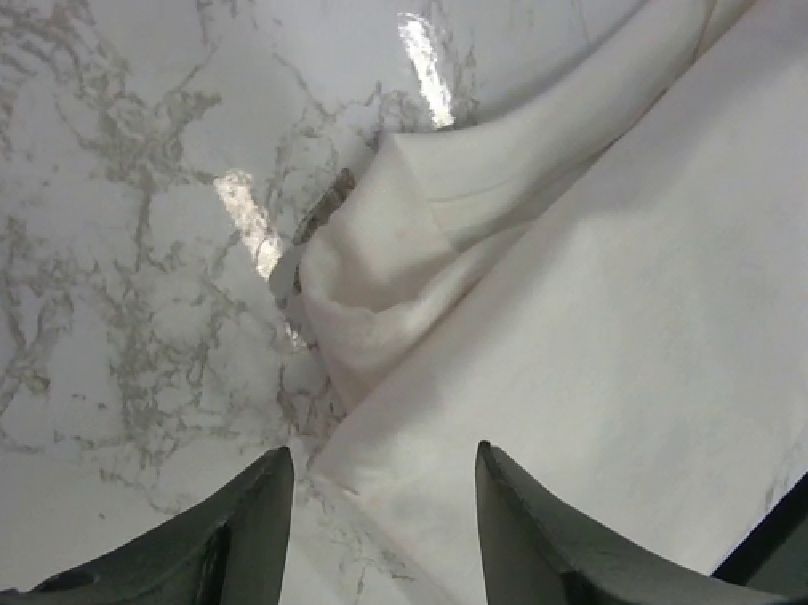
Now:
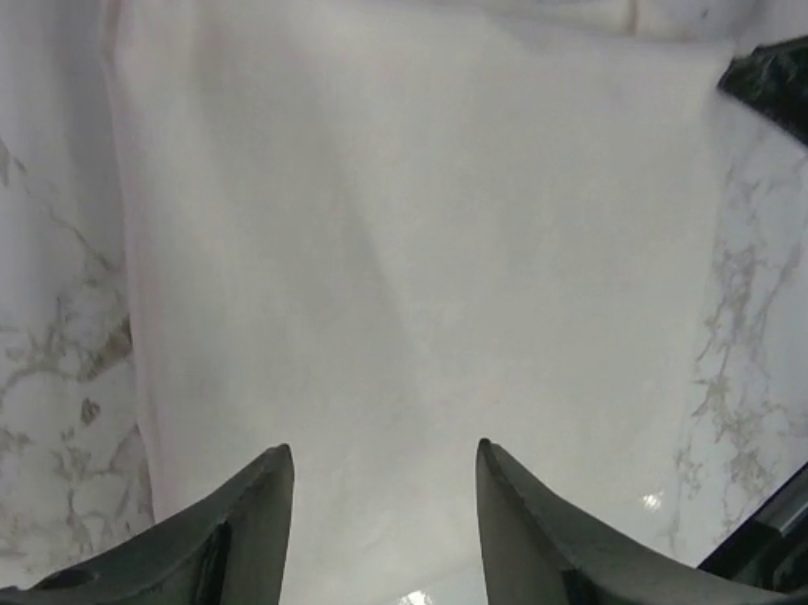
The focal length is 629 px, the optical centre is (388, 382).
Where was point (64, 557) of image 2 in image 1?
[271, 441]
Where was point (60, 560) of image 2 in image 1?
[269, 442]
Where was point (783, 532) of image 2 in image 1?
out of view
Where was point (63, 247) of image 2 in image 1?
[283, 93]
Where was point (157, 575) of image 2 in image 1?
on the gripper
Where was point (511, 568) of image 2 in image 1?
on the gripper
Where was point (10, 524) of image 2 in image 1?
[226, 400]
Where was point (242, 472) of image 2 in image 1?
on the gripper
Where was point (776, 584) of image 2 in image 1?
out of view
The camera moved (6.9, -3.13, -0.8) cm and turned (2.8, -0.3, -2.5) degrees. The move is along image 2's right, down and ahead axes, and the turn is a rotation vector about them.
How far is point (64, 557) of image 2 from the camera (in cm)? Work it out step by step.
Same point in image 1: (271, 441)
Lens distortion: small
Without the rotation = (271, 441) rotated by (-2.8, 0.3, 2.5) degrees = (271, 467)
Disparity in x = 271 - 64 = 207 px
Pixels from centre = 271 - 388 = -117 px
Depth = (focal length · move right - pixels from centre · move ahead) / disparity = (629 · 6.9 - (-117) · (-0.8)) / 207 = (4340.1 - 93.6) / 207 = 4246.5 / 207 = 20.5 cm
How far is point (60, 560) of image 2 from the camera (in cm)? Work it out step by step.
Same point in image 1: (269, 442)
Lens distortion: small
Without the rotation = (269, 442) rotated by (-2.8, 0.3, 2.5) degrees = (269, 468)
Disparity in x = 269 - 60 = 209 px
Pixels from centre = 269 - 388 = -119 px
Depth = (focal length · move right - pixels from centre · move ahead) / disparity = (629 · 6.9 - (-119) · (-0.8)) / 209 = (4340.1 - 95.2) / 209 = 4244.9 / 209 = 20.3 cm
